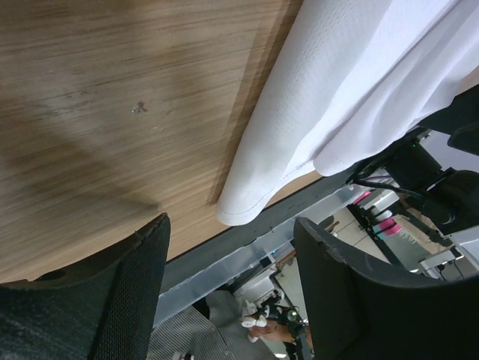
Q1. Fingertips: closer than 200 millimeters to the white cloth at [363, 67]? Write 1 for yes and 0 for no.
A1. 1

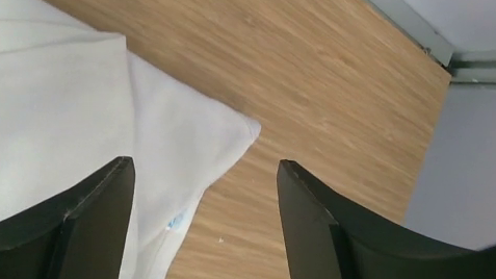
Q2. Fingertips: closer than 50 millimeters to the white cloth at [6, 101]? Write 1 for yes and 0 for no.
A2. 0

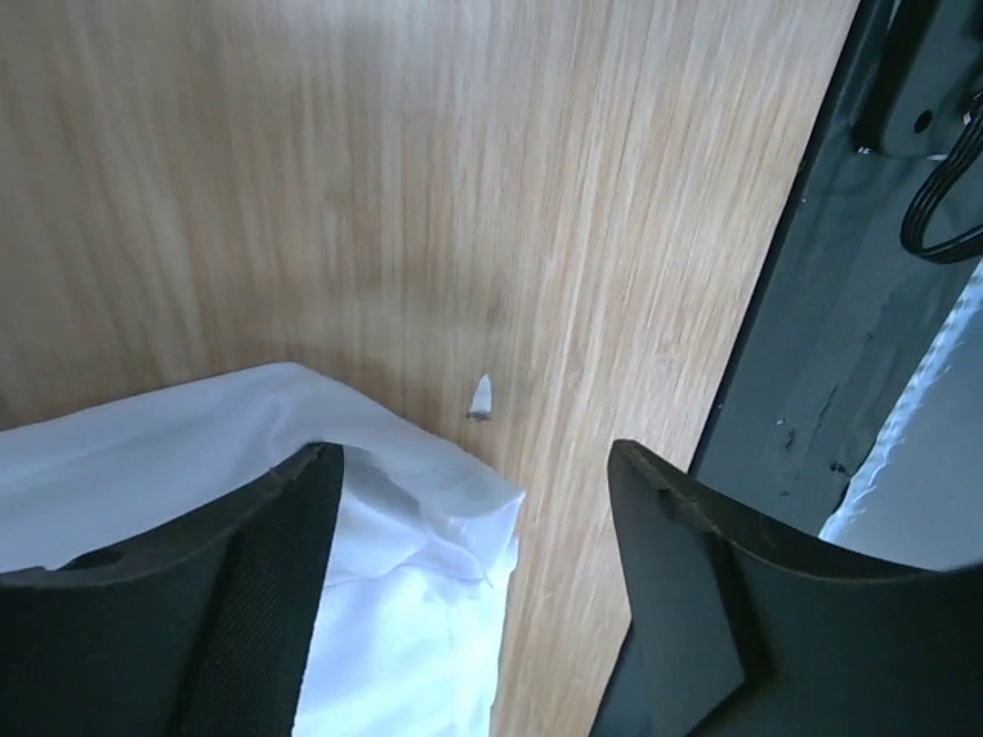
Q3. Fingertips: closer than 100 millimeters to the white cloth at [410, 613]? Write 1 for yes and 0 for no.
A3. 1

